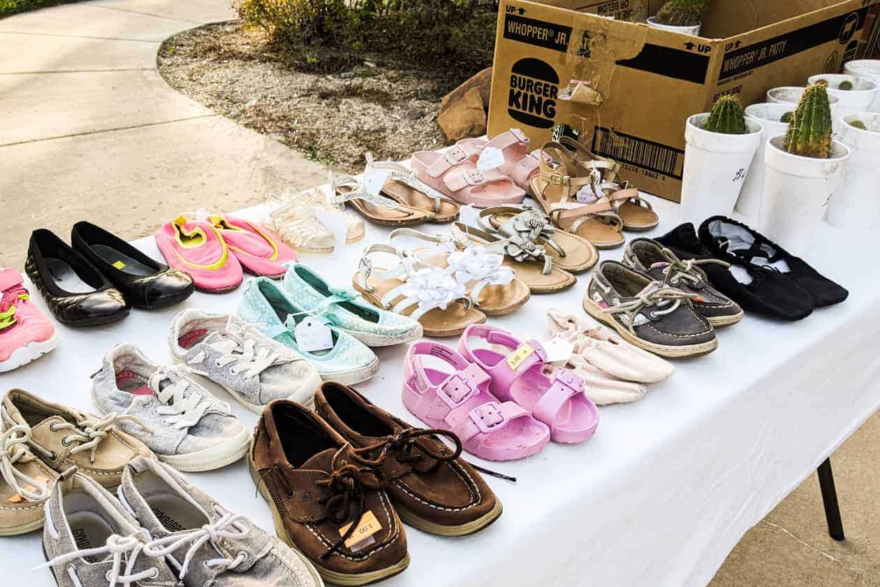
- the tan strappy sandal at (x=473, y=272) depth from viewpoint: 132.2 cm.
- depth excess of the black ballet flat at (x=131, y=268) over the pink plastic sandal at (x=468, y=406): 28.9 cm.
- farther from viewpoint the point at (x=589, y=176) vs the tan boat shoe at (x=73, y=436): The point at (x=589, y=176).
- z offset the point at (x=737, y=390) from the point at (x=242, y=548): 26.1 cm.
- distance the point at (x=466, y=555) to the pink plastic sandal at (x=468, y=406): 17.9 cm.
- the point at (x=466, y=555) observed depth: 102.9 cm.
- spatial distance the tan strappy sandal at (x=473, y=272) to the black ballet flat at (x=131, y=268): 43.4 cm.
